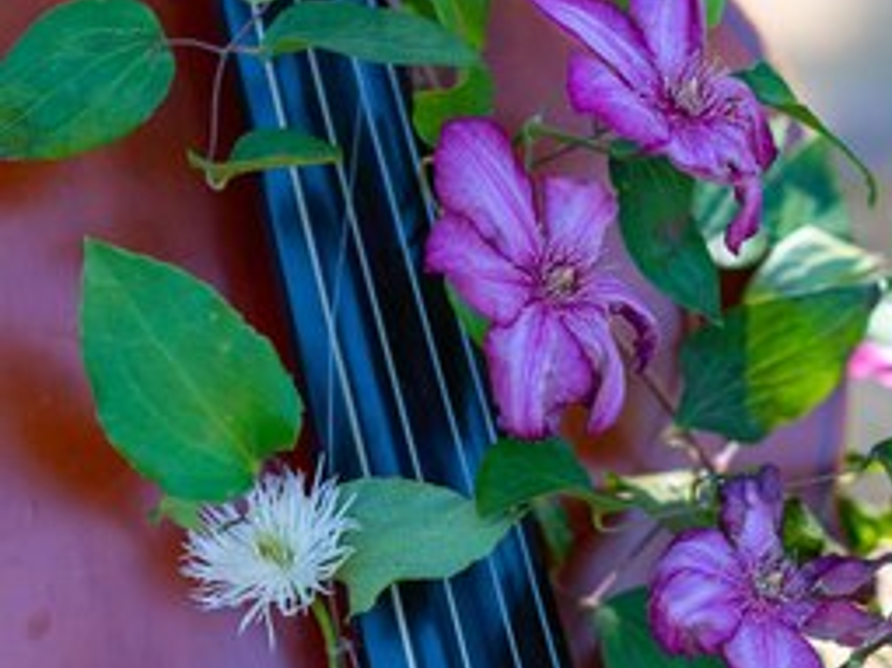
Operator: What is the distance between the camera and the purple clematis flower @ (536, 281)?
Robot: 138.6 cm.
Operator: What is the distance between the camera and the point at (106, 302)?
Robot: 136.5 cm.
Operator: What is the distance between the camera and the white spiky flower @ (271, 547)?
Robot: 138.4 cm.
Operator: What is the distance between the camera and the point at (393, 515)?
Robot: 140.5 cm.
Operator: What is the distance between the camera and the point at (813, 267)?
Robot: 160.3 cm.
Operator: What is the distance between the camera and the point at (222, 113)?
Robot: 154.4 cm.
